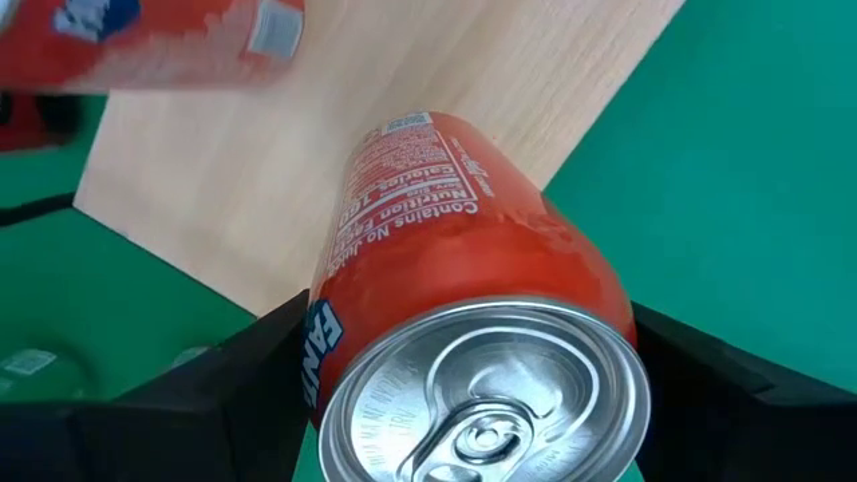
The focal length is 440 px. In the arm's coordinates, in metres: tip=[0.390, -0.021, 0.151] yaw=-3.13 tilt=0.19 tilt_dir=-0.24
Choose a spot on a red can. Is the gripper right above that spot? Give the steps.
Red can: at (461, 255)
Going straight down, the gripper lands at: (466, 312)
Offset right in the picture ≈ 0.002 m
Offset up in the picture ≈ 0.029 m
Picture right, in the arm's axes = (cos(yaw), sin(yaw)) = (cos(-3.13), sin(-3.13)) = (-1.000, -0.012)
Picture up, in the arm's axes = (-sin(yaw), cos(yaw)) = (0.012, -1.000)
Move = offset right × picture right + offset up × picture up = 0.002 × (-1.000, -0.012) + 0.029 × (0.012, -1.000) = (-0.002, -0.029) m
Target = tip + move = (0.390, -0.021) + (-0.002, -0.029) = (0.388, -0.050) m
Length of the move = √((-0.002)² + (-0.029)²) = 0.029 m
Lined up (within 0.02 m)? 0.029 ≥ 0.02, so no
